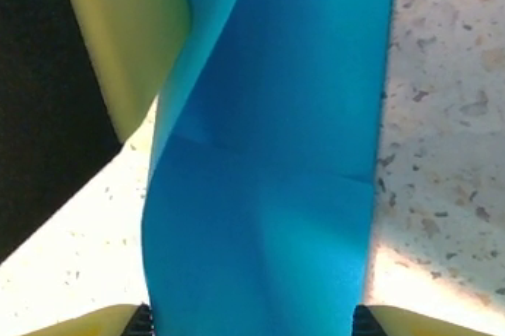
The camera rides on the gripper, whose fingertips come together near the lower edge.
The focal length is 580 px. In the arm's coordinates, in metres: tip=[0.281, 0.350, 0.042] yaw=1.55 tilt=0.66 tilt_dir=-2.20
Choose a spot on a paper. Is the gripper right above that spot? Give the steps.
Paper: pixel (271, 203)
Where the gripper would land: (332, 273)
Offset right in the picture ≈ -0.014 m
Offset up in the picture ≈ 0.014 m
Picture right, in the arm's axes = (cos(yaw), sin(yaw)) = (cos(1.55), sin(1.55)) = (0.021, 1.000)
Picture up, in the arm's axes = (-sin(yaw), cos(yaw)) = (-1.000, 0.021)
Move = offset right × picture right + offset up × picture up = -0.014 × (0.021, 1.000) + 0.014 × (-1.000, 0.021) = (-0.014, -0.014) m
Target = tip + move = (0.281, 0.350) + (-0.014, -0.014) = (0.267, 0.336) m
Length of the move = √((-0.014)² + (-0.014)²) = 0.01980 m
Lined up (within 0.02 m)? 0.01980 < 0.02, so yes
